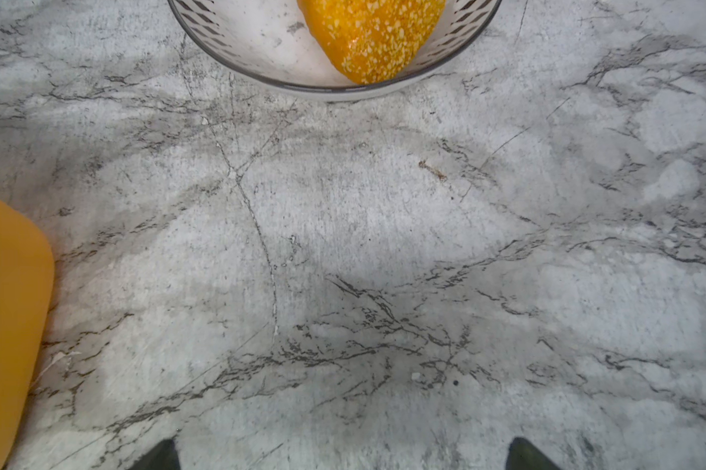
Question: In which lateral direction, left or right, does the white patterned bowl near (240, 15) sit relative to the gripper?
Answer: left

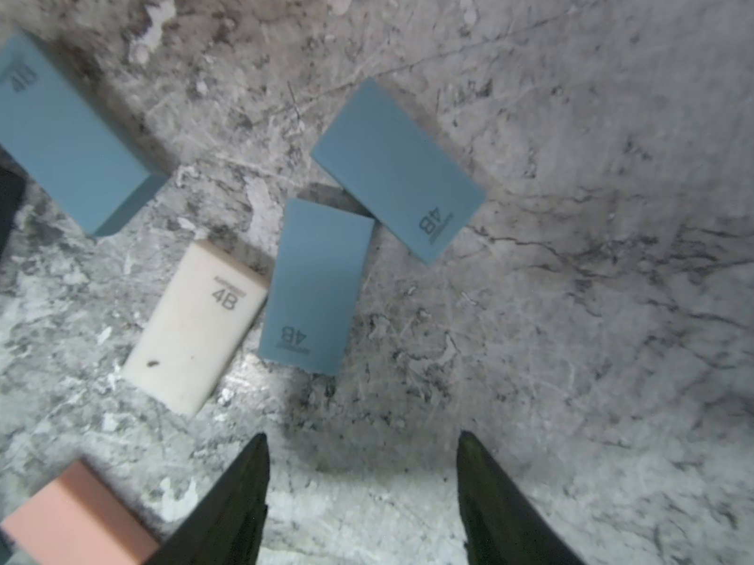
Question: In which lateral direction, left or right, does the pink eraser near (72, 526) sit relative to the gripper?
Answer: left

